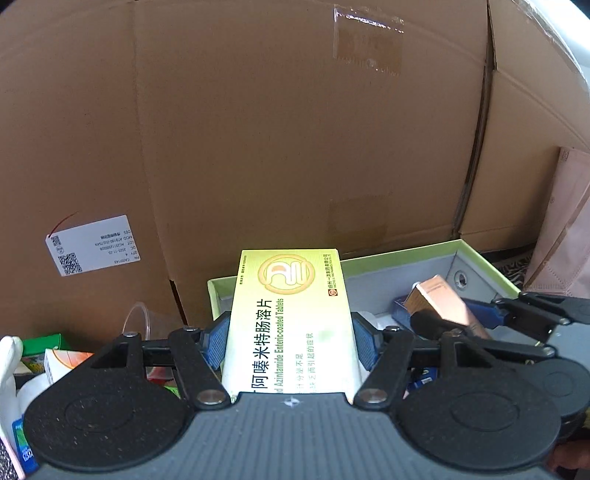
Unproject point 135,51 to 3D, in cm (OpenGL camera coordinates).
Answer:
(-9.6, 12.2, -11.5)

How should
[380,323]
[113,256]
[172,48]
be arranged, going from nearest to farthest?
[172,48], [113,256], [380,323]

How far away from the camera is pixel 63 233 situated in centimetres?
15.6

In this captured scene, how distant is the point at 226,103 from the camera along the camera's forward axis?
15.7 cm

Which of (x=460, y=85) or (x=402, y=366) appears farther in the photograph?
(x=460, y=85)

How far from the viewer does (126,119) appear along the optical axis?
0.138 m

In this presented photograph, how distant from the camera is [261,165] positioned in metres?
0.189

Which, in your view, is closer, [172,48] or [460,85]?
[172,48]

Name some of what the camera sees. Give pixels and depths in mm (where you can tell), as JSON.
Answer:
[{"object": "copper carton", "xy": [438, 299], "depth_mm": 174}, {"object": "tall cardboard wall", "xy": [295, 129], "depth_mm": 183}, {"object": "yellow-green tablet box", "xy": [291, 310], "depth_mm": 146}, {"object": "white label", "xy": [92, 245], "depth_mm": 170}, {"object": "open lime-green box", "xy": [398, 255], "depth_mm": 257}, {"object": "clear cup", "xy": [142, 321]}]

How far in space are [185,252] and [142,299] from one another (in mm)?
62

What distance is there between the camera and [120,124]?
5.41 inches

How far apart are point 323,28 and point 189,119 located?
11.3 cm

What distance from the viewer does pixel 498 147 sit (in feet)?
0.833

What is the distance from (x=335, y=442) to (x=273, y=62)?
194 millimetres

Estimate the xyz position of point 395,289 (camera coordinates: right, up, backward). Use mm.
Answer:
(112, -43, -282)

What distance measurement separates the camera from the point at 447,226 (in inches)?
12.10

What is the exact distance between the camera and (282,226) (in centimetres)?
22.3

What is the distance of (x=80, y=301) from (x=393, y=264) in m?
0.300
